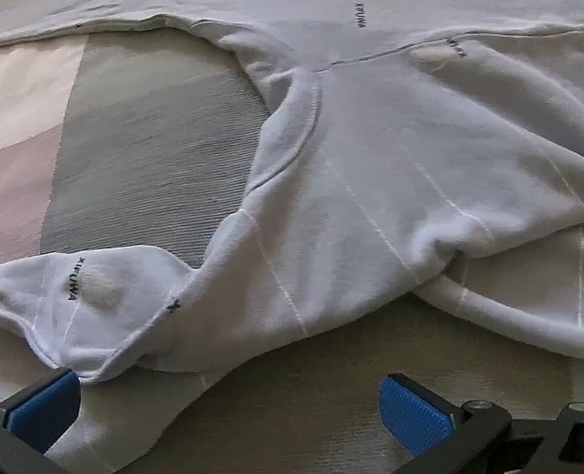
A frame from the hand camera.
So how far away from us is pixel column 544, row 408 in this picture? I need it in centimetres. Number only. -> 14.5
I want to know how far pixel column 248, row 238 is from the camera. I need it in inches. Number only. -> 6.6
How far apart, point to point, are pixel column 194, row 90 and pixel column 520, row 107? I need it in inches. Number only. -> 6.3
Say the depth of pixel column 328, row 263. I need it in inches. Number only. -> 6.6
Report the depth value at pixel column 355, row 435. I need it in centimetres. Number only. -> 15.5
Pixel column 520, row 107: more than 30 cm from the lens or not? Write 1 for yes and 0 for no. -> 0
